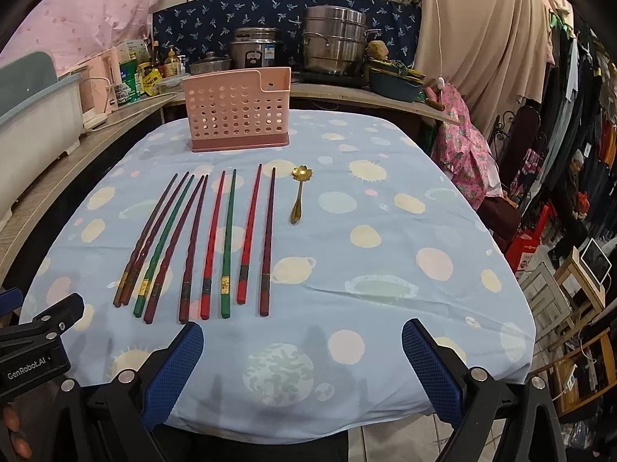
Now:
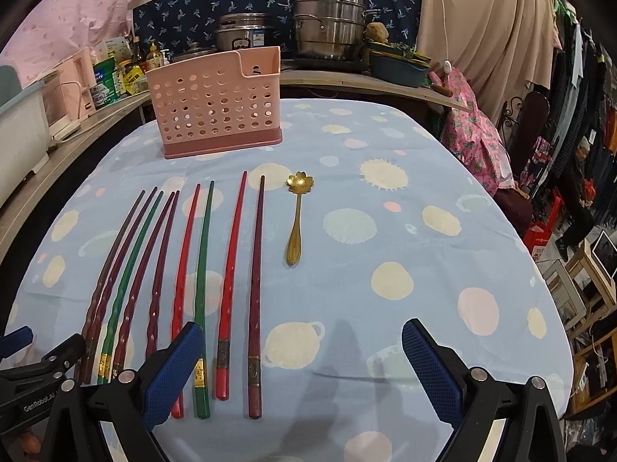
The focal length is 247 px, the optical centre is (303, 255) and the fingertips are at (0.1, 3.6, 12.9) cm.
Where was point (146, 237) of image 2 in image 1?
[182, 204]
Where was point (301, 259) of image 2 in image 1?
[301, 220]
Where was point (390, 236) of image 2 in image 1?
[367, 211]
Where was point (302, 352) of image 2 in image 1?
[299, 274]
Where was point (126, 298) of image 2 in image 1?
[167, 243]
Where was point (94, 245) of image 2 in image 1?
[134, 210]
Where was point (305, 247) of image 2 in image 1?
[304, 213]
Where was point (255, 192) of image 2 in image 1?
[268, 178]
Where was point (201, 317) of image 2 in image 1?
[228, 253]
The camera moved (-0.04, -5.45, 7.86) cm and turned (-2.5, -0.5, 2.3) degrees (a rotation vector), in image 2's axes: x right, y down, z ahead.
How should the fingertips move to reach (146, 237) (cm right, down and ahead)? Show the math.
Same point in image 1: (182, 204)
Lens distortion: too large to triangulate
Depth by eye ≈ 21.3 cm
Right of the camera ≈ -16.0 cm
Down from the camera ≈ -1.9 cm
From the fingertips = (right, down, depth) - fingertips = (-16.0, -1.9, 21.3) - (0.1, 3.6, 12.9) = (-16.1, -5.5, 8.4) cm
Would closing now pinch that exact spot? no
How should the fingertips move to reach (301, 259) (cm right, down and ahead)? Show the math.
Same point in image 1: (301, 220)
Lens distortion: small
Corrected for the turn = (301, 220) rotated by (2.5, 0.5, -2.3) degrees = (302, 209)
Shift in y = 209 - 259 = -50 px
Pixels from centre = 209 - 255 = -46 px
Depth = (focal length × move down - pixels from centre × move ahead) / shift = (247 × (-5.45) - (-46) × 7.86) / (-50) = (-1346.15 - (-361.56)) / (-50) = -984.59 / (-50) = 19.7 cm
Right of the camera = (x - centre x) × depth / focal length = (301 - 303) × 19.7 / 247 = -0.2 cm
Down from the camera = (y - centre y) × depth / focal length = (259 - 255) × 19.7 / 247 = 0.3 cm
From the fingertips = (right, down, depth) - fingertips = (-0.2, 0.3, 19.7) - (0.1, 3.6, 12.9) = (-0.3, -3.3, 6.8) cm
Would closing now pinch that exact spot? no
